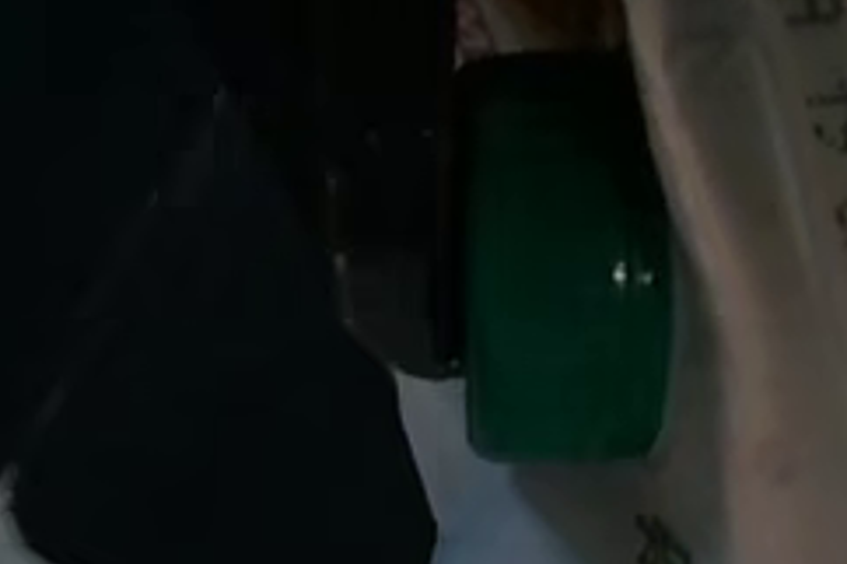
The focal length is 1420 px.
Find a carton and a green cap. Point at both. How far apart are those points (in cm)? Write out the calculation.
Carton: pixel (754, 348), depth ~ 7.5 cm
Green cap: pixel (561, 303), depth ~ 8.0 cm
Offset in the image plane ~ 1.0 cm
Depth offset = 8.0 - 7.5 = 0.5 cm
Total distance = sqrt(offset in the image plane**2 + depth offset**2) = sqrt(1.0**2 + 0.5**2) = 1.1 cm
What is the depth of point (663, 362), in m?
0.080
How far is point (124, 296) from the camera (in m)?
0.507
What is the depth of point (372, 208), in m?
0.079
